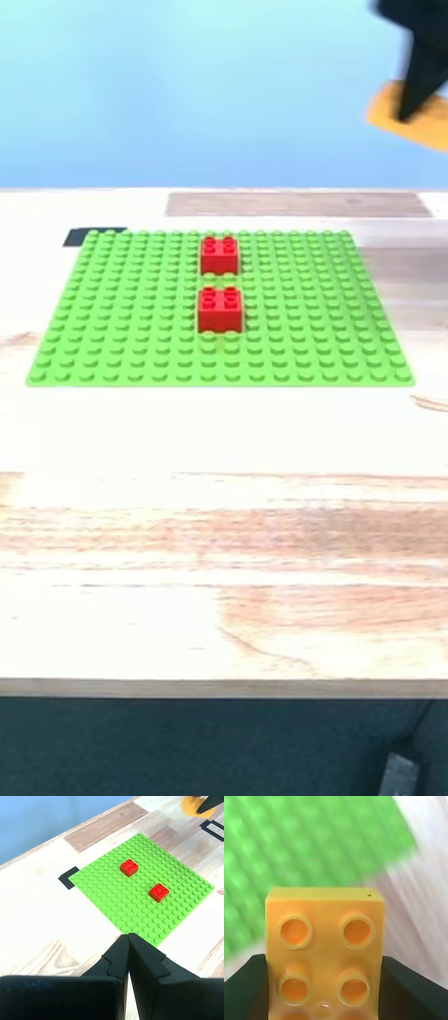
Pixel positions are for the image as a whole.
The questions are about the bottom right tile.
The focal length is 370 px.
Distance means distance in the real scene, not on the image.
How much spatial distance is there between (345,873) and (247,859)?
0.067m

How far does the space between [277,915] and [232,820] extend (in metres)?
0.163

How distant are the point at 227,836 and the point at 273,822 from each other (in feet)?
0.105

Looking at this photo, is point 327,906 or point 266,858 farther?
point 266,858

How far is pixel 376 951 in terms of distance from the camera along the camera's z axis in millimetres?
101

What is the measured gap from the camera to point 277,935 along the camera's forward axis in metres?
0.096

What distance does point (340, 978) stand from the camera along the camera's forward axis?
9.9cm

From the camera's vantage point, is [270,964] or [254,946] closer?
[270,964]

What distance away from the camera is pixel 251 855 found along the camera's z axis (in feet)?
0.796

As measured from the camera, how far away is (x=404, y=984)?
87mm

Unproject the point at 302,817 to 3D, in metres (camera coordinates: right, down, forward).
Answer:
(-0.023, -0.062, 0.251)

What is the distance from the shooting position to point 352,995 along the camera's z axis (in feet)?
0.331

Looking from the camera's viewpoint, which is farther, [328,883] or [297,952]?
[328,883]

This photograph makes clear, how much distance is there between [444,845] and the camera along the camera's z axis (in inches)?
10.99

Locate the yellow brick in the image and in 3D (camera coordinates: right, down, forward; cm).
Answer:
(322, 1004), at (-0.4, 2.6, 10.2)

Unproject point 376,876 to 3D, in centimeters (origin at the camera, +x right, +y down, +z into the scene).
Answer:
(2.8, -2.2, 26.7)

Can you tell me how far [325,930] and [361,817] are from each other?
178 millimetres

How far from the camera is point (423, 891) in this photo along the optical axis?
0.905ft
